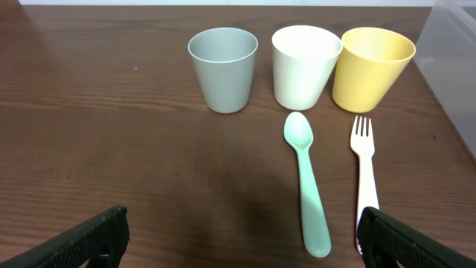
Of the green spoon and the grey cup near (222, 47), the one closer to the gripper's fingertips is the green spoon.
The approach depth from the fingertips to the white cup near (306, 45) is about 253 mm.
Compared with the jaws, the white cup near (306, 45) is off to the right.
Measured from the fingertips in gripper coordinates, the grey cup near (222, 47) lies 22 mm left, 37 mm up and 248 mm forward.
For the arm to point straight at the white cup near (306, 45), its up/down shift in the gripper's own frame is 40 mm up.
